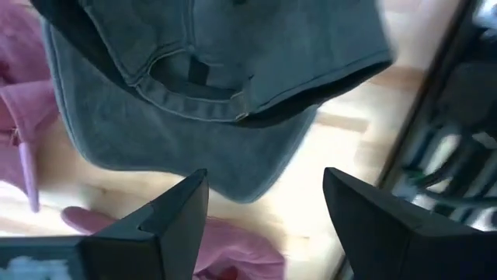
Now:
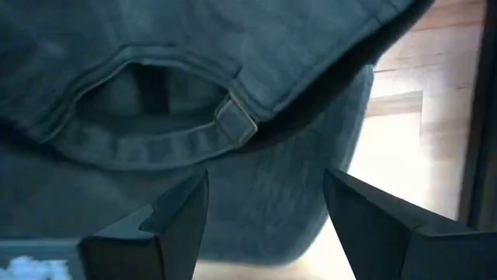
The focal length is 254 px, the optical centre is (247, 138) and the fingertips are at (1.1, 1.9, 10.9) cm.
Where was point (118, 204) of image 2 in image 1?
[159, 127]
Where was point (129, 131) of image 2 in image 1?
[176, 91]
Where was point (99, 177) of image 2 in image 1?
[154, 110]
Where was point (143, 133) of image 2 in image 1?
[183, 94]
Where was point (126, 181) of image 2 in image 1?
[167, 116]
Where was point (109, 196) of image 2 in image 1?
[156, 122]
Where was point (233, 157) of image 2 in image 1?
[231, 126]
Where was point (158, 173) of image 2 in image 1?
[186, 118]
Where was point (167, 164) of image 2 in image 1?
[192, 117]
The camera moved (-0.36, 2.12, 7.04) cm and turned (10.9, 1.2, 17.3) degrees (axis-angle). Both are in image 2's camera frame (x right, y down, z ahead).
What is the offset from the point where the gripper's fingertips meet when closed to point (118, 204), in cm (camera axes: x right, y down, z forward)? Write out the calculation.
Same point in image 1: (159, 127)
Lens distortion: small
Corrected for the turn = (159, 127) rotated by (-10.9, -1.2, -17.3) degrees = (159, 203)
Parallax in x = 159 - 118 = 41 px
Pixels from centre = 159 - 247 = -88 px
Depth = (focal length * move right - pixels from centre * move ahead) / parallax = (254 * (-0.36) - (-88) * 7.04) / 41 = (-91.44 - (-619.52)) / 41 = 528.08 / 41 = 12.9 cm
Right of the camera = (x - centre x) * depth / focal length = (118 - 247) * 12.9 / 254 = -6.6 cm
Down from the camera = (y - centre y) * depth / focal length = (204 - 138) * 12.9 / 254 = 3.4 cm
From the fingertips = (right, down, depth) - fingertips = (-6.6, 3.4, 12.9) - (1.1, 1.9, 10.9) = (-7.7, 1.5, 2.0) cm
Would closing now pinch that exact spot? no
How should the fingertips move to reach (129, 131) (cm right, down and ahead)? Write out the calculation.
Same point in image 1: (176, 91)
Lens distortion: small
Corrected for the turn = (176, 91) rotated by (-10.9, -1.2, -17.3) degrees = (167, 163)
Parallax in x = 167 - 129 = 38 px
Pixels from centre = 167 - 247 = -80 px
Depth = (focal length * move right - pixels from centre * move ahead) / parallax = (254 * (-0.36) - (-80) * 7.04) / 38 = (-91.44 - (-563.2)) / 38 = 471.76 / 38 = 12.4 cm
Right of the camera = (x - centre x) * depth / focal length = (129 - 247) * 12.4 / 254 = -5.8 cm
Down from the camera = (y - centre y) * depth / focal length = (131 - 138) * 12.4 / 254 = -0.3 cm
From the fingertips = (right, down, depth) - fingertips = (-5.8, -0.3, 12.4) - (1.1, 1.9, 10.9) = (-6.9, -2.2, 1.5) cm
Would closing now pinch that exact spot? no
